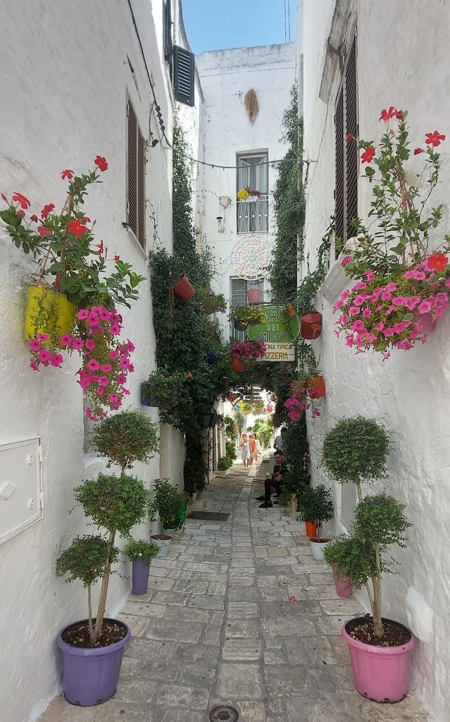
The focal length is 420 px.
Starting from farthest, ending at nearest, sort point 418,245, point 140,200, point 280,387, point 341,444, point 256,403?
point 256,403 > point 280,387 > point 140,200 > point 341,444 > point 418,245

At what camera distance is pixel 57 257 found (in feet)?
8.50

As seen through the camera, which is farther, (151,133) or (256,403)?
(256,403)

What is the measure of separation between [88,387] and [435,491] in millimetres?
2220

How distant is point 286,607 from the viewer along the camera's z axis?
14.3ft

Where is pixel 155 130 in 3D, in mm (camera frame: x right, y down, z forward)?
(-1119, -3689, 6793)

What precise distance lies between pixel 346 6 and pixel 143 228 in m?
3.42

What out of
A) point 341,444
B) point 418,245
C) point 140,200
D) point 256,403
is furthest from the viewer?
point 256,403

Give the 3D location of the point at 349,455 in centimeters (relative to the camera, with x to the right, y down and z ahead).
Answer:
(98, 74, 331)

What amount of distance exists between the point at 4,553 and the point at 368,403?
125 inches

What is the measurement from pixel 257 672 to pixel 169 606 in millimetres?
1405

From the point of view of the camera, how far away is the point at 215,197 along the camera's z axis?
39.8ft

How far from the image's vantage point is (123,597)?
445cm

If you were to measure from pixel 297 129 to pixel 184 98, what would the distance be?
2.87 metres

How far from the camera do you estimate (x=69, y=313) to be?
2.50 meters

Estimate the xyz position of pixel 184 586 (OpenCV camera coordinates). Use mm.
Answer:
(-476, 2621, 4930)

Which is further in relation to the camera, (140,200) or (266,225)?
(266,225)

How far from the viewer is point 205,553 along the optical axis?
6.11m

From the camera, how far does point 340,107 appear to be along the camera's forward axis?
5.30 meters

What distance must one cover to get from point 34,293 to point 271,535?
19.7 feet

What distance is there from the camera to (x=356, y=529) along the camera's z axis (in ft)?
9.90

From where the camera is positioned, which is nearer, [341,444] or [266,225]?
[341,444]

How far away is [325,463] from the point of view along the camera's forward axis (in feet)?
11.5
